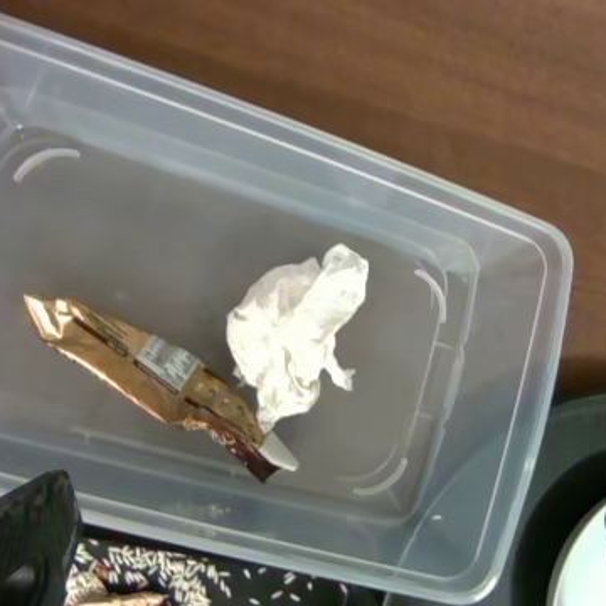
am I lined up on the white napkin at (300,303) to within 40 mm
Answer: no
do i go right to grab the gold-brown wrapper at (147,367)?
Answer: no
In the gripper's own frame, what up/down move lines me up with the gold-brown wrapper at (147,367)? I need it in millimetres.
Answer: down: 90 mm
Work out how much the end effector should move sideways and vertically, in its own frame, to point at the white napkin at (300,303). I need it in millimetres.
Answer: left: 26 mm, down: 60 mm
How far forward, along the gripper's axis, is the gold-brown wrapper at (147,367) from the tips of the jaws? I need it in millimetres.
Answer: approx. 181 mm
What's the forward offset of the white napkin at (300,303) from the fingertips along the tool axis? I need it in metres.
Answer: approx. 0.200 m
